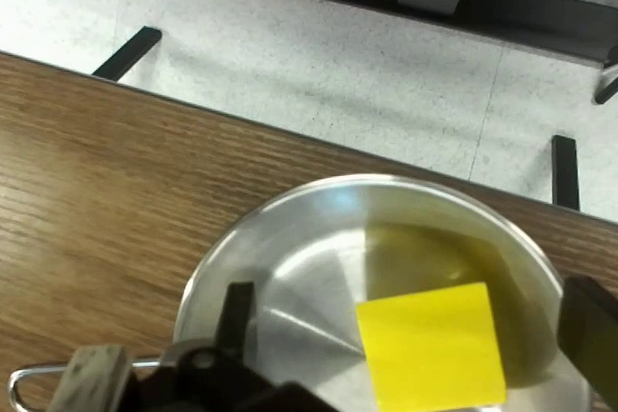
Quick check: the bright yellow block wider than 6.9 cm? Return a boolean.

false

